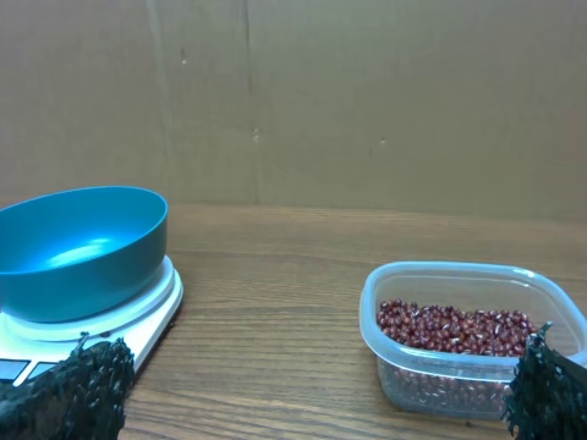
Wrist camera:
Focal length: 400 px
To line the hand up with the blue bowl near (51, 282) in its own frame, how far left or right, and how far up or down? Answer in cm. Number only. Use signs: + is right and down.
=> [-20.3, 9.2]
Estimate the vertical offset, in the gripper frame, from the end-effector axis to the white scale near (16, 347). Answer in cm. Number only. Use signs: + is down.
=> 15.8
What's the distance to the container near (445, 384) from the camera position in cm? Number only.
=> 26.0
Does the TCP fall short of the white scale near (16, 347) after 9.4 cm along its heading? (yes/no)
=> yes
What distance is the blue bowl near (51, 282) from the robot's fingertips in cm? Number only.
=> 28.0
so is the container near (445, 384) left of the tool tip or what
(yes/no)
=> no
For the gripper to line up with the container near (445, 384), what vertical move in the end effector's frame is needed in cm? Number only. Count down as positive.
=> 13.7
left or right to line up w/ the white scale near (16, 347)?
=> left
